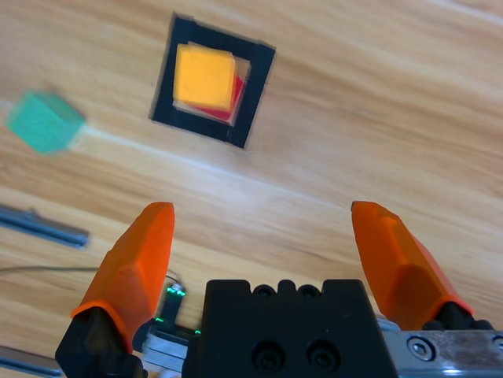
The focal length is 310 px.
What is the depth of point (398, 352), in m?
0.07
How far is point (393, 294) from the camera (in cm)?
11.1
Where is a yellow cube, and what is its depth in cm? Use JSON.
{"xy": [205, 71], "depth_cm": 22.8}
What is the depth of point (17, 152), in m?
0.32
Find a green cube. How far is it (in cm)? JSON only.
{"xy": [42, 120], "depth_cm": 27.6}
